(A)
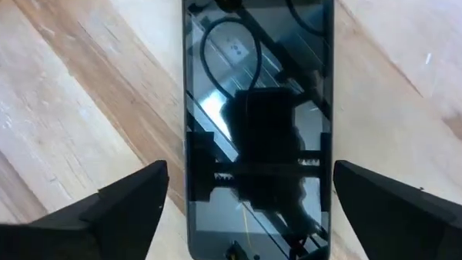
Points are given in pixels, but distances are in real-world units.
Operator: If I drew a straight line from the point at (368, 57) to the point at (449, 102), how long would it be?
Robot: 49 millimeters
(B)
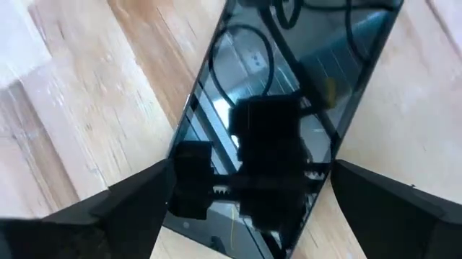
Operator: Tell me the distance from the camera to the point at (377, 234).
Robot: 77 millimeters
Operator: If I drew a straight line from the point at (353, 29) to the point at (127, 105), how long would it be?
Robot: 117 millimeters
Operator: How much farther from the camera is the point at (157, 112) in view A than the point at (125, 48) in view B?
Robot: 29 millimeters
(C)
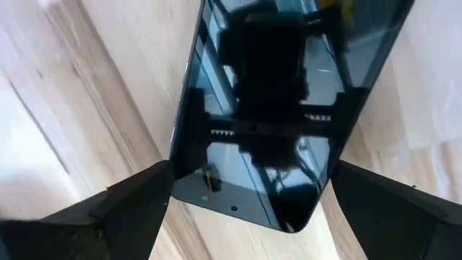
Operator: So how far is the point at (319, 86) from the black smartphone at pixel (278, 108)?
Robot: 17 millimeters
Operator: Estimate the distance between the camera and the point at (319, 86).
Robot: 87 millimeters
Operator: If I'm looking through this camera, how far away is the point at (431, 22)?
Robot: 107 millimeters
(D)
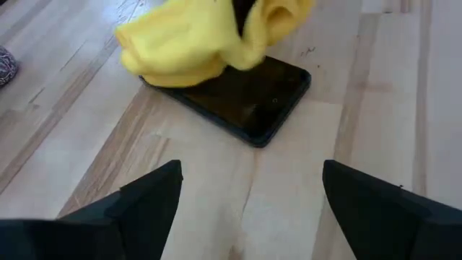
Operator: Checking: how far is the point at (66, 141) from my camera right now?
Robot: 225 millimeters
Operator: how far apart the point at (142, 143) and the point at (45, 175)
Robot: 91 millimeters
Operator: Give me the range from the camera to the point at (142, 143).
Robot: 212 millimeters
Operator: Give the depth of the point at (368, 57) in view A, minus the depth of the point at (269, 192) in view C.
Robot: 40 millimeters
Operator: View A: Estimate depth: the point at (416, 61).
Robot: 139 millimeters
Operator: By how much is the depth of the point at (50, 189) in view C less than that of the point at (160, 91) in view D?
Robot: 80 millimeters
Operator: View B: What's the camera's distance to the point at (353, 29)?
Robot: 102 millimeters
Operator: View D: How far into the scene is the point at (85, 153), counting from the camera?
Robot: 215 millimeters
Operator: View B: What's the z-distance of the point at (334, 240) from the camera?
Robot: 121 millimeters
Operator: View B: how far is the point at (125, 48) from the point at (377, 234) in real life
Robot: 143 millimeters
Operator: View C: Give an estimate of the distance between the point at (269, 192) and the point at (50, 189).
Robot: 147 millimeters
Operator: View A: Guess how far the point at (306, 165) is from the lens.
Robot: 127 millimeters
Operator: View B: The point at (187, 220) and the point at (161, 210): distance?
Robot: 27 millimeters
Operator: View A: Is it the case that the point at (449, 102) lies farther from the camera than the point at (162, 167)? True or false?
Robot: true
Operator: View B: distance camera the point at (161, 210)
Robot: 93 millimeters
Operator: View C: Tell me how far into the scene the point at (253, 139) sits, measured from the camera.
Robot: 98 millimeters
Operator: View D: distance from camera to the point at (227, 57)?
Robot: 166 millimeters
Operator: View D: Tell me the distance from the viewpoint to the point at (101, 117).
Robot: 234 millimeters
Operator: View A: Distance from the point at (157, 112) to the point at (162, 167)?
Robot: 66 millimeters
